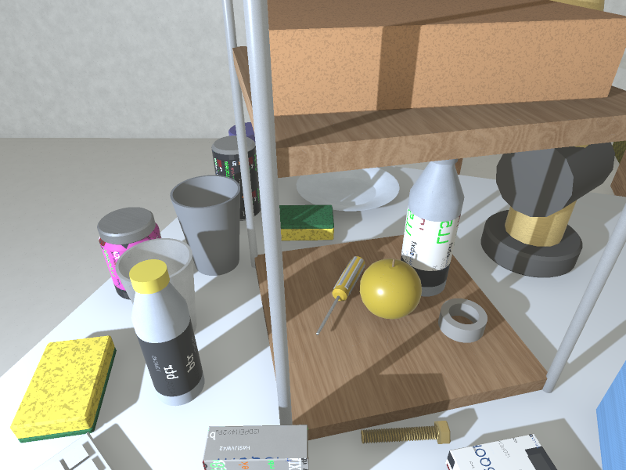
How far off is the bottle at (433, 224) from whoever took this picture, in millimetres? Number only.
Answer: 470
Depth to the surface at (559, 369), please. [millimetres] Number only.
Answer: 416
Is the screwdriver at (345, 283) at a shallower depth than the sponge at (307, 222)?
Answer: Yes.
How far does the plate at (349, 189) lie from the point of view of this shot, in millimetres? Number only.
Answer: 781
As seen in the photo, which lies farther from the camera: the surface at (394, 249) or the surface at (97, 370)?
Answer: surface at (394, 249)
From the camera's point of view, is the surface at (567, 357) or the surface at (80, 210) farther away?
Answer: surface at (80, 210)
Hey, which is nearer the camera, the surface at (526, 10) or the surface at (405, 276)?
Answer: surface at (526, 10)
